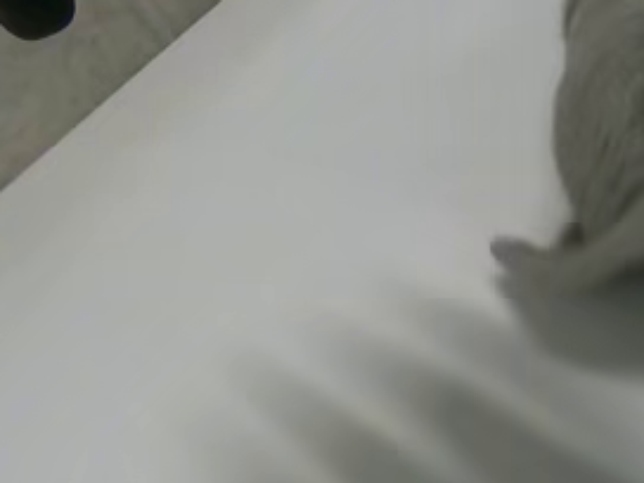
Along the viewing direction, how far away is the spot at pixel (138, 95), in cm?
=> About 67.8 centimeters
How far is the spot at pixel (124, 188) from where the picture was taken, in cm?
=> About 59.0 centimeters
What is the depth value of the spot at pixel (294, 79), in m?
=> About 0.582 meters
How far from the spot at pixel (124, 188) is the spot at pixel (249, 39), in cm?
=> About 14.4 centimeters
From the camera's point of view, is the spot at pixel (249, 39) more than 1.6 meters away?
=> No
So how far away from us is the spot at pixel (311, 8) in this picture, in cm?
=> About 64.4 centimeters
